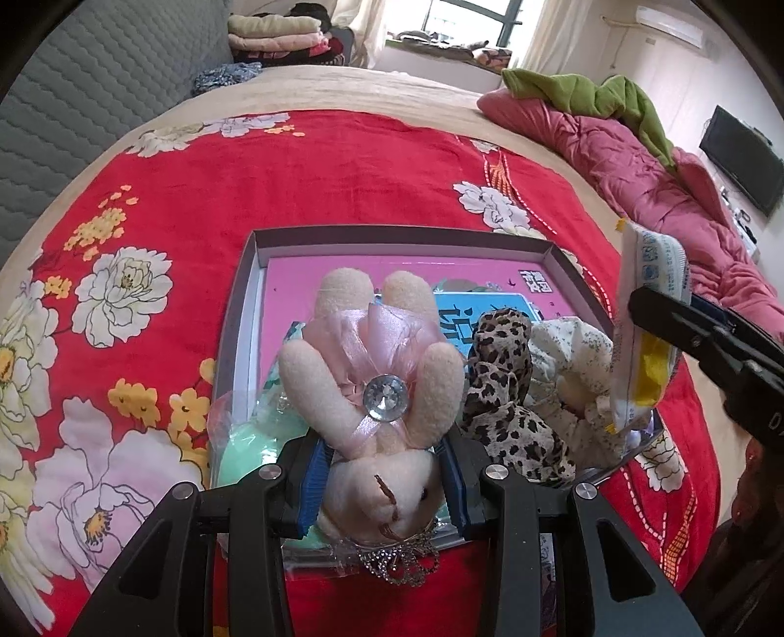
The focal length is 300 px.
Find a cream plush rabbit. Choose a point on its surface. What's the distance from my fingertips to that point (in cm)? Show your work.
Where the fingertips would meet: at (386, 414), depth ≈ 13.1 cm
Cream plush rabbit: at (378, 391), depth ≈ 10.1 cm
Forward = object depth - fingertip depth = 10.1 - 13.1 = -3.0 cm
Right of the fingertips ≈ -0.3 cm
Down from the fingertips ≈ -1.6 cm
Distance = sqrt(forward^2 + right^2 + down^2) = sqrt((-3.0)^2 + (-0.3)^2 + (-1.6)^2) = 3.4 cm
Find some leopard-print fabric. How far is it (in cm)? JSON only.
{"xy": [504, 391], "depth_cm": 13.2}
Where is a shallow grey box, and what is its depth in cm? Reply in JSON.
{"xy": [397, 236], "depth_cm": 25.7}
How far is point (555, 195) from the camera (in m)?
0.44
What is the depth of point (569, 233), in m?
0.37
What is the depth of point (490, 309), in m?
0.25
